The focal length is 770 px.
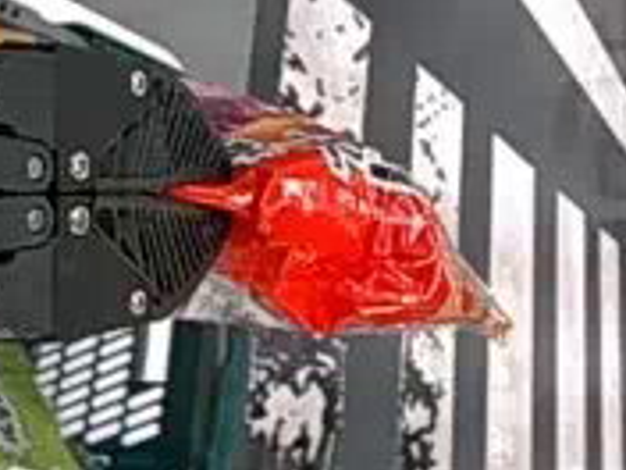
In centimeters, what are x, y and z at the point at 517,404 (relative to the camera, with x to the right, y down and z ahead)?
(88.8, 73.7, 328.8)

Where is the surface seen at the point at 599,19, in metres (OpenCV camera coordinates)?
(2.008, -1.525, 5.114)

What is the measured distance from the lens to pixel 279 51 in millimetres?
1992

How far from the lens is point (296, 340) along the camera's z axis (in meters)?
2.00

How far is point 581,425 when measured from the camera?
4.06 metres

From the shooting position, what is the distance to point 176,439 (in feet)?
1.38

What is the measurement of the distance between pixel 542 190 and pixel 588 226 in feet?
2.97

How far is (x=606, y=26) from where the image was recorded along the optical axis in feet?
17.50

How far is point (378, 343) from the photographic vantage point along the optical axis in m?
2.34

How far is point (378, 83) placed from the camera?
2421mm

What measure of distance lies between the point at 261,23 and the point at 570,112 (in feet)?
9.37

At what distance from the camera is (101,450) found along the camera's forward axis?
445 mm

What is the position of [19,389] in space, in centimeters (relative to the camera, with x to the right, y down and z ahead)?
(-13.1, 7.0, 39.3)

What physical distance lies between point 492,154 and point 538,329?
3.069 ft

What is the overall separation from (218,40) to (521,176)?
6.899ft

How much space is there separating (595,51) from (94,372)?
5.12 m

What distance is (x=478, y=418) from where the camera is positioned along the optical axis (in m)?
2.92
